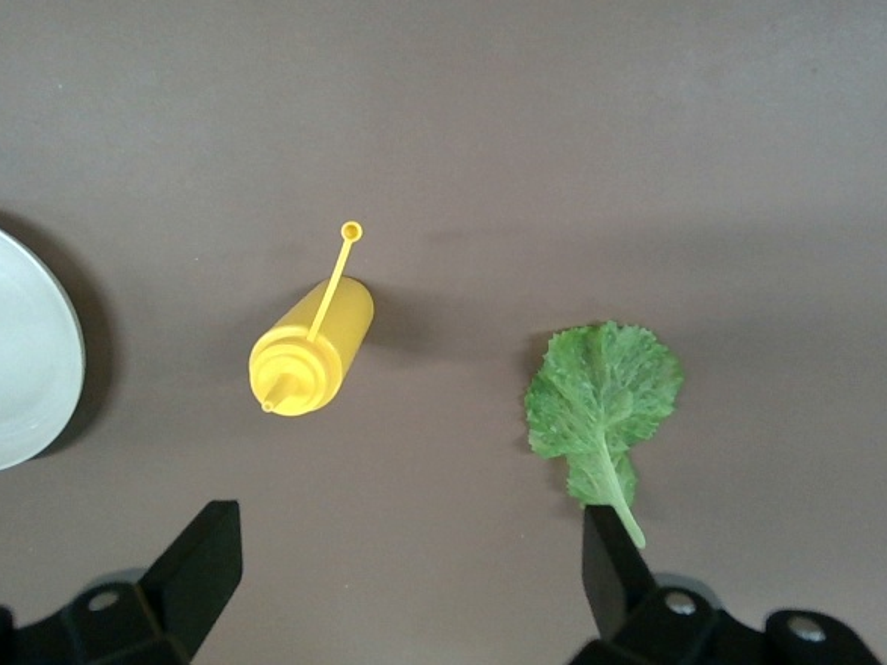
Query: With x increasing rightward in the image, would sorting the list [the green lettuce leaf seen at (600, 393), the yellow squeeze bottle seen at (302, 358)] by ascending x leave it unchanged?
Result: no
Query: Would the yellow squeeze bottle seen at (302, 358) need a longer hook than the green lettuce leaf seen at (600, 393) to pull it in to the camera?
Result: no
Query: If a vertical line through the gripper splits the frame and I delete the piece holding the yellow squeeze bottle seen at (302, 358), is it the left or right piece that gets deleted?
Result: left
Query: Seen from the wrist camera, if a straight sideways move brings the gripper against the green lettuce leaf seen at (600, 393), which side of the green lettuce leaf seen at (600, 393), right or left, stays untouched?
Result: right
